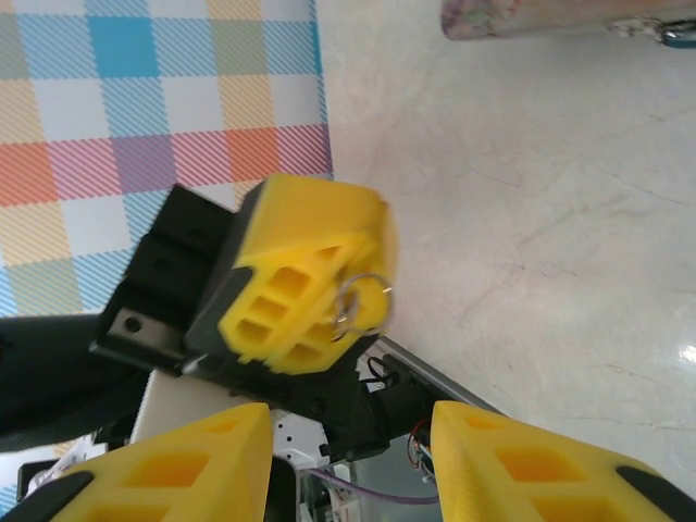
- Point x=101, y=152 — depth (m)? Return JSON.
- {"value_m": 0.652}
- What is the distance between the camera and point x=204, y=409 (m)? Return JSON.
- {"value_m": 0.157}
- depth check: point x=434, y=351 vs point x=63, y=345, which is farther
Return JSON.
- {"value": "point x=434, y=351"}
- Does point x=464, y=474 appear closer to the camera than point x=44, y=261 in this picture? Return JSON.
- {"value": true}
- Does point x=161, y=243 lie beyond 0.1 m of the camera? Return JSON.
- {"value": true}
- Can you estimate how far point x=63, y=345 is from point x=204, y=409 (m)? Return JSON.
- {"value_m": 0.081}
- How long would a straight line from point x=44, y=261 to point x=161, y=243 be (m)? Return JSON.
- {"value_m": 0.619}
- Say how far point x=464, y=474 is from point x=101, y=152. [m] Return JSON.
- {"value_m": 0.732}
